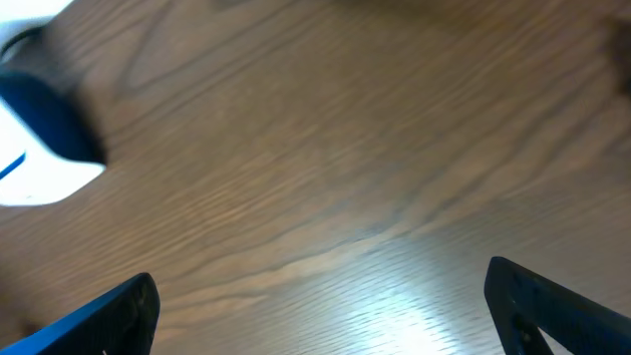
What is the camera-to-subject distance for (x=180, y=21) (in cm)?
29.5

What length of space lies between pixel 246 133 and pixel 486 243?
0.217 meters

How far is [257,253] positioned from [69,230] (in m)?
0.226

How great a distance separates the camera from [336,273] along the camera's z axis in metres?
0.284

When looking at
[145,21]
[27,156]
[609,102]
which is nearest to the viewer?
[609,102]

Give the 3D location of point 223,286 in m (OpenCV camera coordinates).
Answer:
(-0.089, 0.105, 0.315)

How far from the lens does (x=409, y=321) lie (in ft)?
0.895

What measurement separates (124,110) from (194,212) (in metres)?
0.124

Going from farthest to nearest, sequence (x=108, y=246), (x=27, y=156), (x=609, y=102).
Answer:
(x=108, y=246), (x=27, y=156), (x=609, y=102)

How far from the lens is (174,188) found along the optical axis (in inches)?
12.43

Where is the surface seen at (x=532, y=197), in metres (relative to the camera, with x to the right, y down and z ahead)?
(0.159, 0.014, 0.239)

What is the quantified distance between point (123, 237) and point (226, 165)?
0.475 ft

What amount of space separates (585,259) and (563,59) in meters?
0.143

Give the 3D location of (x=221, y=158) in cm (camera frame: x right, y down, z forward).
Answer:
(-8.7, -1.7, 30.0)

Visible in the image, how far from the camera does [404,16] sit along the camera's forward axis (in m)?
0.247

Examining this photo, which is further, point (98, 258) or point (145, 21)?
point (98, 258)

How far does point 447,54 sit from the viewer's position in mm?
243

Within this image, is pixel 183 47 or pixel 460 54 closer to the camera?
pixel 460 54

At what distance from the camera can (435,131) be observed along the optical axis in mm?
251

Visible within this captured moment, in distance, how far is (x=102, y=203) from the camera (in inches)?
13.39

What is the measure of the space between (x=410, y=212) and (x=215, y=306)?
209mm

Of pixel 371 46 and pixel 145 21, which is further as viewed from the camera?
pixel 145 21

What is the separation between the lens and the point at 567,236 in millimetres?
237
